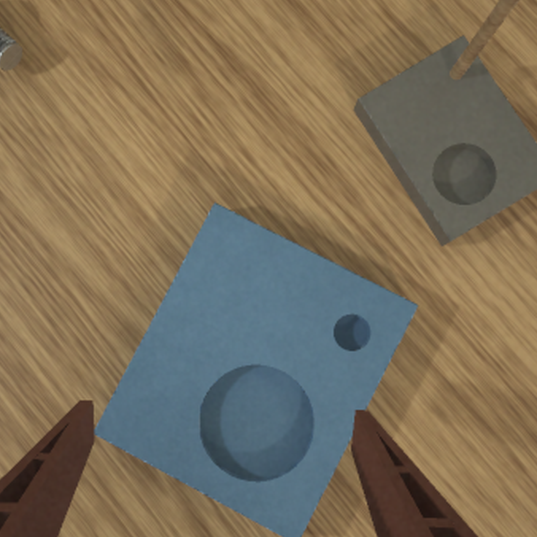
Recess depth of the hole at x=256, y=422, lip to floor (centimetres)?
0.6
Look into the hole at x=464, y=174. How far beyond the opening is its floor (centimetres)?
0.6
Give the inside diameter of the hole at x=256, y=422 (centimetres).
4.0
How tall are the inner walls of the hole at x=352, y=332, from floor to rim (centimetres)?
0.6
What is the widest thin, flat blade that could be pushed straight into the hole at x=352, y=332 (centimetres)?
1.3
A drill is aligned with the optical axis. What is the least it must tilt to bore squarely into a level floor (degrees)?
8
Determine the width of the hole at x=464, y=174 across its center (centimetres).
2.3
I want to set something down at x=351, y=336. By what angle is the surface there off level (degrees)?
0
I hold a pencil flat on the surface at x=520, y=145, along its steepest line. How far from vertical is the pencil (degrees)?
90
